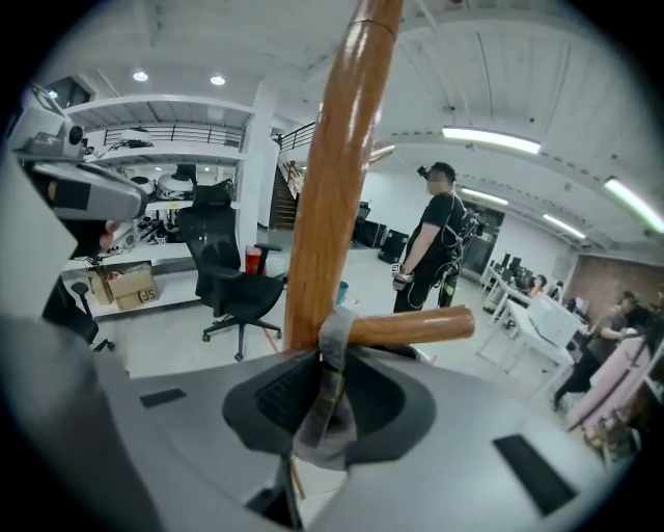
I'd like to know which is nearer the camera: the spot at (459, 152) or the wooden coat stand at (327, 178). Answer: the wooden coat stand at (327, 178)
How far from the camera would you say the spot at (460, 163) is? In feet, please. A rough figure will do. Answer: approximately 8 feet
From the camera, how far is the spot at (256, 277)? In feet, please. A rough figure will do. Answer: approximately 4 feet
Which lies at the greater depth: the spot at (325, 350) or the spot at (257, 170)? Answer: the spot at (257, 170)
